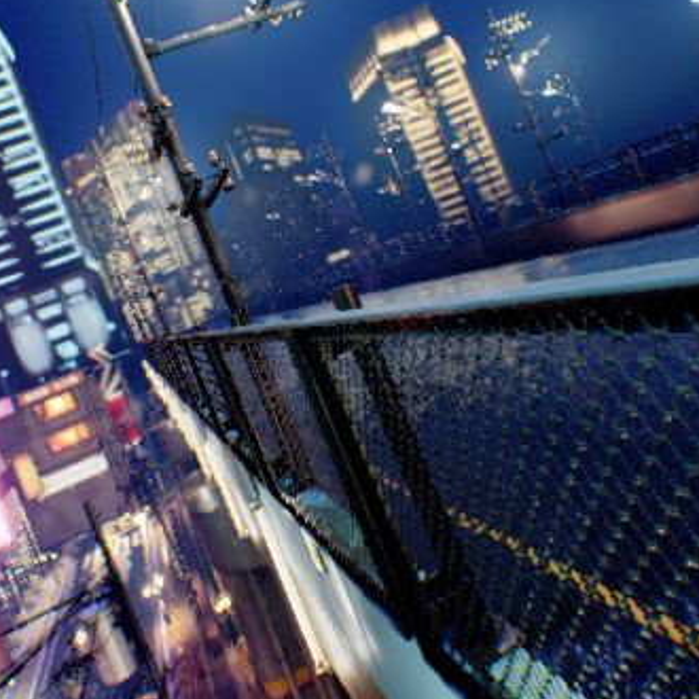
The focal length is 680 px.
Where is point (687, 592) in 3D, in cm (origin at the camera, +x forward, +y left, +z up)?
(474, -206, -147)

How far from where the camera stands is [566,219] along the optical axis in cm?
2396

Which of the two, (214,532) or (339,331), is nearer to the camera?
(339,331)

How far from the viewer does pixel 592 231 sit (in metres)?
23.1

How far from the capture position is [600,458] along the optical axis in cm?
710

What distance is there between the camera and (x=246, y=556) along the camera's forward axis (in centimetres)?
1514

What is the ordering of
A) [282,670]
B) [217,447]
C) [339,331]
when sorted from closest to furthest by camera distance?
1. [339,331]
2. [217,447]
3. [282,670]

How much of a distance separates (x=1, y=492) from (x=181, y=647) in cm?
2466

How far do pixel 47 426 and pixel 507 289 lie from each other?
63.1 meters

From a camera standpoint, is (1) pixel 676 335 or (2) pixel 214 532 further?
(2) pixel 214 532

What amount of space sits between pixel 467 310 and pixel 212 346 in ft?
12.1

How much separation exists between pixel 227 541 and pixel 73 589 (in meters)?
34.8

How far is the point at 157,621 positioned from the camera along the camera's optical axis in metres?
34.7

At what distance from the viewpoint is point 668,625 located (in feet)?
14.8

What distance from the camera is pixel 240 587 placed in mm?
15632

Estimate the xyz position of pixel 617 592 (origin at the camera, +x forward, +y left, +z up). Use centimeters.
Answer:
(498, -173, -157)

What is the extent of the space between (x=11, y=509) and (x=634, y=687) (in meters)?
48.0

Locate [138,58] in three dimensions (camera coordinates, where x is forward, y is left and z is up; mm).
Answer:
(7655, 2574, 3552)

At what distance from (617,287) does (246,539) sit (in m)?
15.2

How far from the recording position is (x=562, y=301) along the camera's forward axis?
0.85 m

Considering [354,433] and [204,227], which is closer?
[354,433]

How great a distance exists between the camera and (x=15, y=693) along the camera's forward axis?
32.1 m

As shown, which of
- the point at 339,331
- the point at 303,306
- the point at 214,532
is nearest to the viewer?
the point at 339,331
